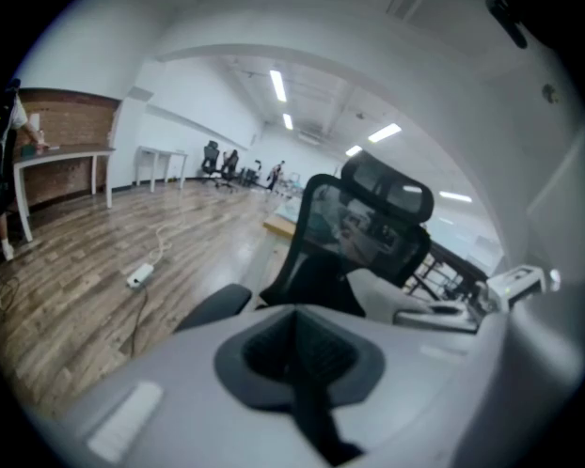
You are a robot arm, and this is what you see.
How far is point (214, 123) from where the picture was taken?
2.83 m.
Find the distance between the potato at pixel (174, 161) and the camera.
Potato not visible.
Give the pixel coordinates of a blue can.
No blue can in view.
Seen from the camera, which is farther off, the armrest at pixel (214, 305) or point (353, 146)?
Point (353, 146).
